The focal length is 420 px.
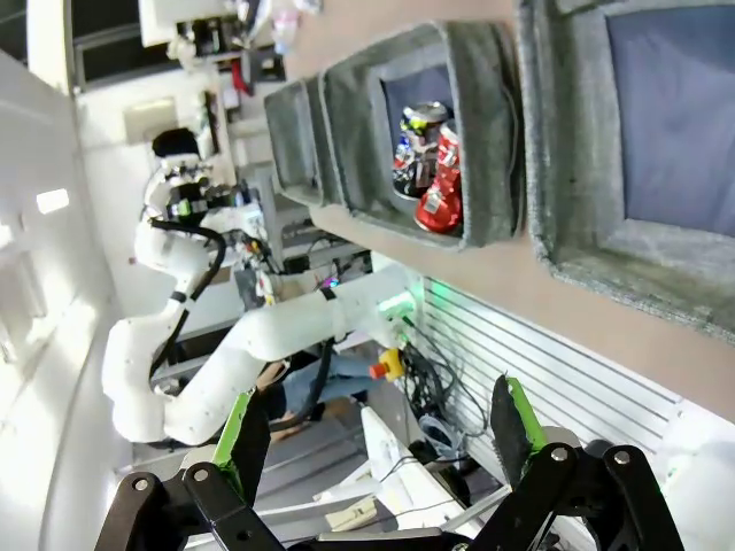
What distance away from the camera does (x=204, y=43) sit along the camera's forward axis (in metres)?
3.232

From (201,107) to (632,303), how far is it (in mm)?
2386

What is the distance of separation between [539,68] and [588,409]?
503 mm

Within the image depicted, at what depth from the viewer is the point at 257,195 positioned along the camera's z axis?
2249 millimetres

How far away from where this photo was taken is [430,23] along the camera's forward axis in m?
0.314

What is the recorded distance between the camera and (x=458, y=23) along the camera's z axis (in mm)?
315

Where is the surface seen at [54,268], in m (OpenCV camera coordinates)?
(-2.732, -0.146, 2.980)

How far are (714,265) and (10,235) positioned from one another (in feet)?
11.124

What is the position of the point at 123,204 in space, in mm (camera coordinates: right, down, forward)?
(-2938, -972, 4468)

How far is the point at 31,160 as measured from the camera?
2.758 meters

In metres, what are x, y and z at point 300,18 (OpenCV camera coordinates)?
(-0.134, -0.555, 0.747)

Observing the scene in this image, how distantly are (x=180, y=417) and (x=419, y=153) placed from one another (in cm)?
67.9

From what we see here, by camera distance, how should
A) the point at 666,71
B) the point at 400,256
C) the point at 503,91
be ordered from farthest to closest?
the point at 400,256 → the point at 503,91 → the point at 666,71

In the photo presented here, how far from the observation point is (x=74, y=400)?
8.800ft

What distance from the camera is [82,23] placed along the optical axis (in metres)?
3.471

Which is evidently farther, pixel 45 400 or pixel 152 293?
pixel 152 293

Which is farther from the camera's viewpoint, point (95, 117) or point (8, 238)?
point (95, 117)

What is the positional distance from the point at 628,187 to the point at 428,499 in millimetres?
869

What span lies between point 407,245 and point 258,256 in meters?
1.929

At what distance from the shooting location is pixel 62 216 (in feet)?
11.153

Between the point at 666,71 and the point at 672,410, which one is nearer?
the point at 666,71

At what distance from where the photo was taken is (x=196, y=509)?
8.7cm

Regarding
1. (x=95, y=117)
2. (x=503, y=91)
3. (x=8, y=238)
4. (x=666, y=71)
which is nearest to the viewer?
(x=666, y=71)
